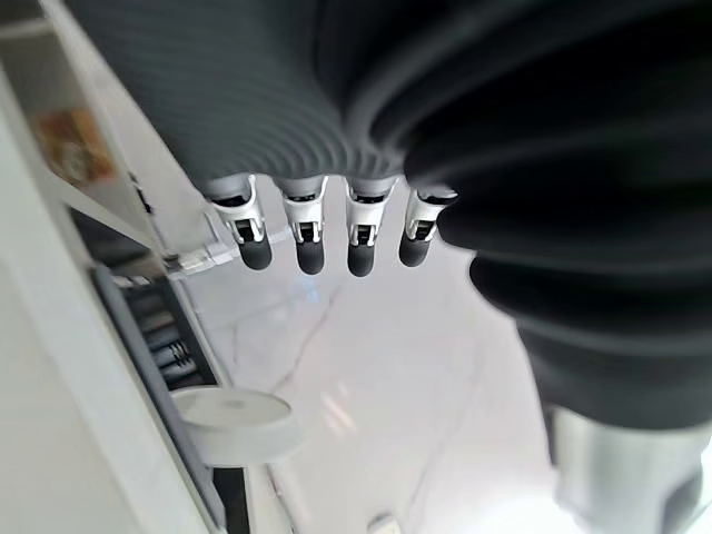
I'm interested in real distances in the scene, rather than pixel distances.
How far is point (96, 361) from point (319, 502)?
0.753 metres

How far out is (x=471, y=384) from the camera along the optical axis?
0.875 meters

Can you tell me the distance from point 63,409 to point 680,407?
21.4cm

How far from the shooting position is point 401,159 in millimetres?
75

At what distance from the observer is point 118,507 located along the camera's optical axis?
0.539 feet

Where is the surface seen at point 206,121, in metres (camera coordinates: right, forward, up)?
(-0.033, 0.072, 0.034)

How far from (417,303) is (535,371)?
750 mm

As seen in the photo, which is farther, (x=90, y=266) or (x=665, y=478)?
(x=90, y=266)

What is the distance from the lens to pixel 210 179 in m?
0.095

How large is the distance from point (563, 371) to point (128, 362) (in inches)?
7.36

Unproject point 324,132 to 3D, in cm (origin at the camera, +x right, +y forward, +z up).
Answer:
(-0.9, 7.2, 3.2)

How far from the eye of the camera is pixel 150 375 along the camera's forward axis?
0.185 metres

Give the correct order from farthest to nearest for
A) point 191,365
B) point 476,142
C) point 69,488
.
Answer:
point 191,365 → point 69,488 → point 476,142

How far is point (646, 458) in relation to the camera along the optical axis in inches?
2.98

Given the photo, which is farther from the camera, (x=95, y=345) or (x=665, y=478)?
(x=95, y=345)

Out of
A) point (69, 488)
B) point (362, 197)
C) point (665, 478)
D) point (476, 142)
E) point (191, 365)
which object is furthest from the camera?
point (191, 365)

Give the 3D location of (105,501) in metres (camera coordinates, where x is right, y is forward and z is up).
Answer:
(-0.121, 0.162, -0.098)

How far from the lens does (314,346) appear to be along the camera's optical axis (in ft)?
2.468

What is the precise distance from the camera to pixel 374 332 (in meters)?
0.794

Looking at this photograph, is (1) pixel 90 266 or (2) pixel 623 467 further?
(1) pixel 90 266

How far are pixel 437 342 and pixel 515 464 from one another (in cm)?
40.8

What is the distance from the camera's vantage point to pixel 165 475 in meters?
0.174

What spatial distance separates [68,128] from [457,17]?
668mm
